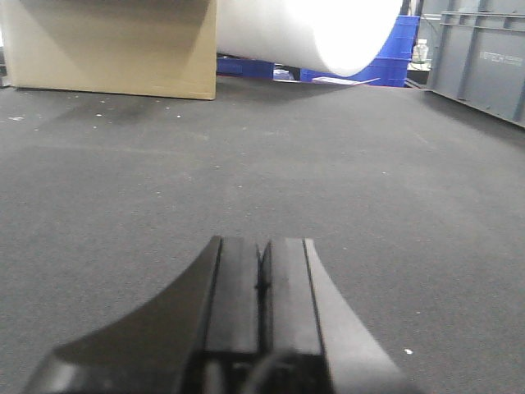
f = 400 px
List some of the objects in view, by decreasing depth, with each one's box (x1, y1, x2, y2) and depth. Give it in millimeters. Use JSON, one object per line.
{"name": "blue plastic crate", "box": [300, 57, 409, 87], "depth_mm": 1496}
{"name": "blue plastic crate", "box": [377, 16, 419, 60], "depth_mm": 1459}
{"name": "blue plastic crate", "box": [217, 57, 275, 79], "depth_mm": 1271}
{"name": "white paper roll", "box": [217, 0, 402, 76], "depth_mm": 1041}
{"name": "gray plastic crate", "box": [428, 11, 525, 126], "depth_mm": 991}
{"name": "brown cardboard box", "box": [1, 0, 217, 99], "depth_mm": 907}

